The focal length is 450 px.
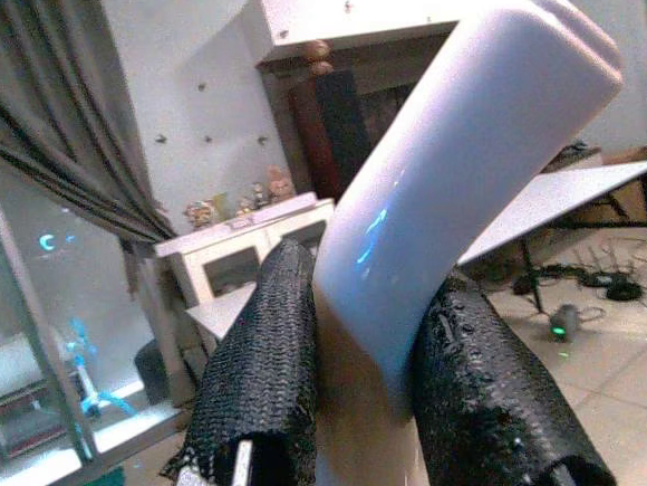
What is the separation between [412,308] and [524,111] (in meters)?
0.03

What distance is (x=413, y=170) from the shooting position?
6.9 centimetres

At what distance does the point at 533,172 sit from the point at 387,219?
25mm

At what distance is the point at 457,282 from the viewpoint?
79 mm

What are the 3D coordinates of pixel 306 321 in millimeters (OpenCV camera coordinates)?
(-3, 12, 71)

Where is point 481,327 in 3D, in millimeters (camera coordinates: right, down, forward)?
(23, 13, 67)

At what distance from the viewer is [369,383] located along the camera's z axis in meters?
0.08

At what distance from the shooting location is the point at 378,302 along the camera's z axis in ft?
0.24

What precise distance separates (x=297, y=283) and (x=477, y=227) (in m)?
0.03

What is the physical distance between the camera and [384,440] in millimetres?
82

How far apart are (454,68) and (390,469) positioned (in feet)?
0.23

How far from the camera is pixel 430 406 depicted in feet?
0.21

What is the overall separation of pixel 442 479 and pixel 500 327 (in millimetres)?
23

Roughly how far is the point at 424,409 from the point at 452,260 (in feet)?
0.08

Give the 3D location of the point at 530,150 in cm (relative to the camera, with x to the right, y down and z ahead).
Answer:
(3.1, -1.4, 6.8)

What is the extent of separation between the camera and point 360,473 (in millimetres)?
85

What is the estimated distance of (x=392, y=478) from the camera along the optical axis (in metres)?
0.09

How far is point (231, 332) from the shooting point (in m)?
0.07
